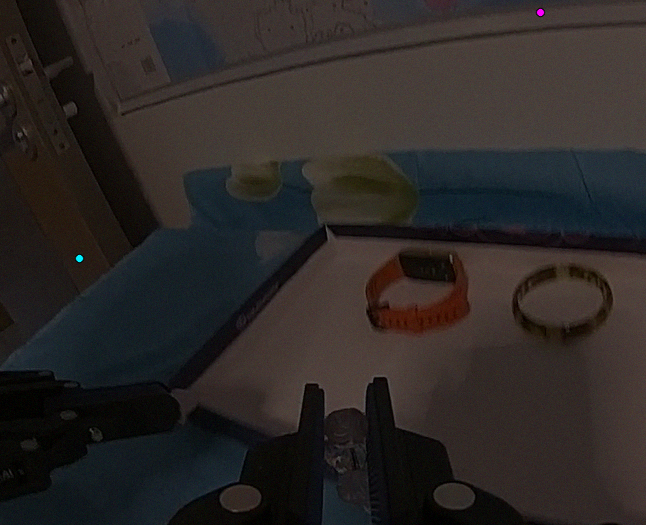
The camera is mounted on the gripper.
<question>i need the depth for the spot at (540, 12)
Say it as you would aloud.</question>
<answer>thirty-one centimetres</answer>
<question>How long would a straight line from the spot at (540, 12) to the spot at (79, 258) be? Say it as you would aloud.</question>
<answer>sixty-six centimetres</answer>
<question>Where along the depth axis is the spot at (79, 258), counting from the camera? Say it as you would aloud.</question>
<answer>sixty-nine centimetres</answer>
